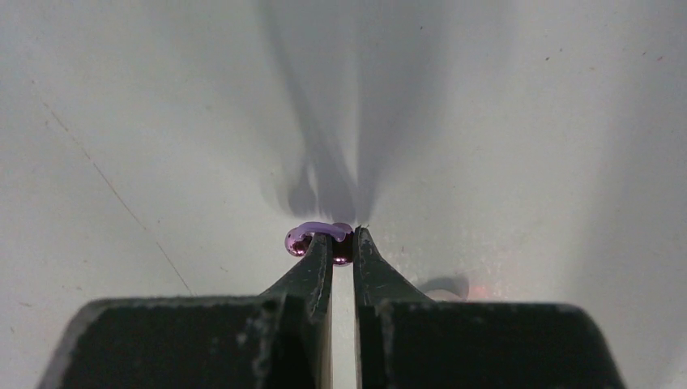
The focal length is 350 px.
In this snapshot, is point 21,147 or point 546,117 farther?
point 21,147

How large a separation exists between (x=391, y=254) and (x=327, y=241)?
4.6 cm

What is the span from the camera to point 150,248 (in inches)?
7.01

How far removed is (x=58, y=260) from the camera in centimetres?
19.1

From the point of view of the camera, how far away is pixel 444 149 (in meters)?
0.131

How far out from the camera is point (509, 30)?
10.8 centimetres

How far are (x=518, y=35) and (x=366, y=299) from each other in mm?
94

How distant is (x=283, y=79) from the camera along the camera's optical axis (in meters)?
0.125

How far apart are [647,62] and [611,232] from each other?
67 mm

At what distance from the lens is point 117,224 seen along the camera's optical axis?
0.565 ft

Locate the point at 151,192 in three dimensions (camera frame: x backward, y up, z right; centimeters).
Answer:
(-15.9, 0.2, -9.0)

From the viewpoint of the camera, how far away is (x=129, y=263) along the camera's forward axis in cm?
18.6

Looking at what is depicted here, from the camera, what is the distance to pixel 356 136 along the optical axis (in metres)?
0.133

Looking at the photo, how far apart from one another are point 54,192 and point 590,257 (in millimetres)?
248

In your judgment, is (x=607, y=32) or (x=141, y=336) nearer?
(x=141, y=336)

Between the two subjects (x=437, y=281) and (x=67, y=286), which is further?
(x=67, y=286)

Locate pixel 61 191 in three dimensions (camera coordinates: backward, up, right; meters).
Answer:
(-0.165, 0.002, -0.137)
